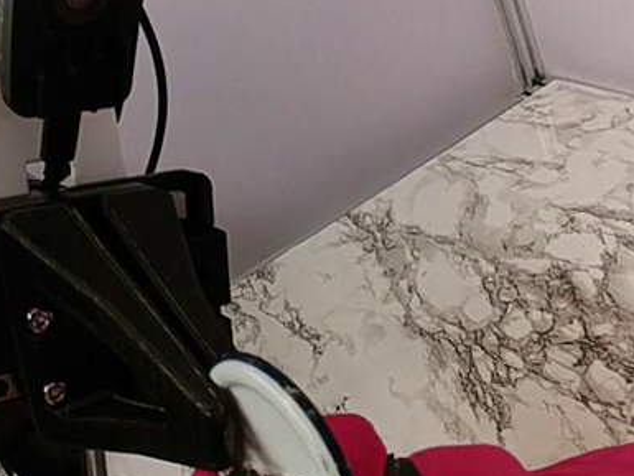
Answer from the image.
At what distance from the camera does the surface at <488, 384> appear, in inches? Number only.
15.4

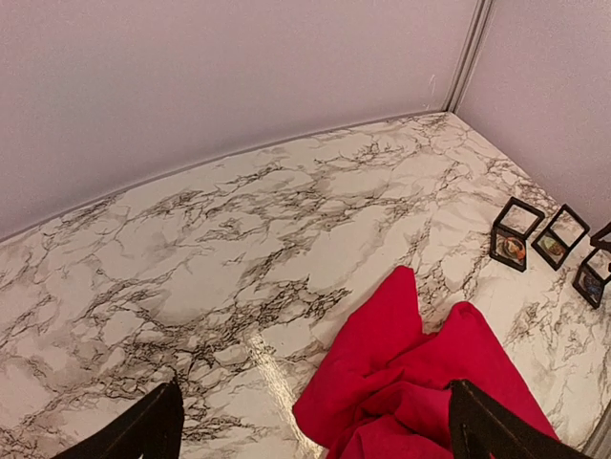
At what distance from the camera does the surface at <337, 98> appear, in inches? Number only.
24.2

